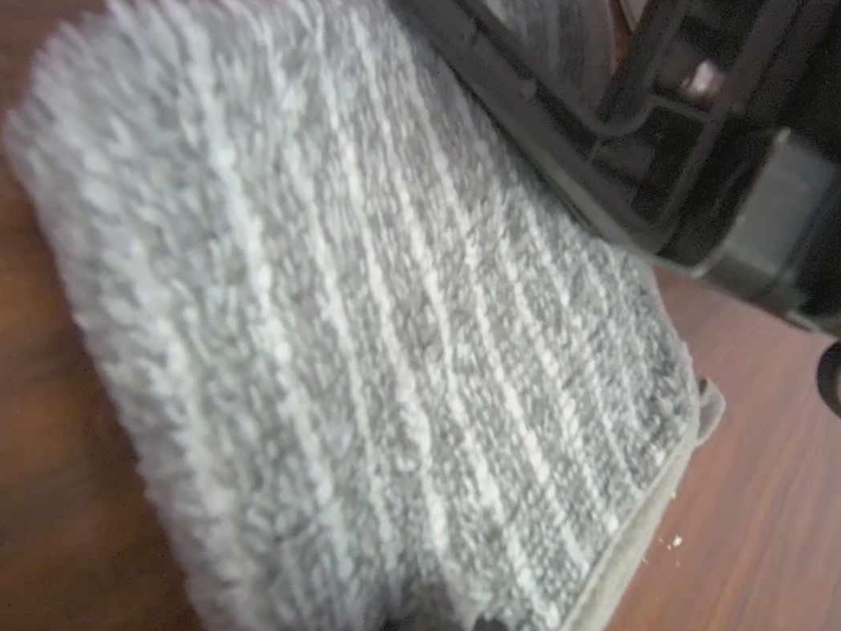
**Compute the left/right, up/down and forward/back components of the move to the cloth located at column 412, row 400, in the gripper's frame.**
0.4 cm to the left; 2.6 cm up; 2.1 cm forward.

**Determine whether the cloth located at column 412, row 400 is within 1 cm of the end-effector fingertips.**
No.

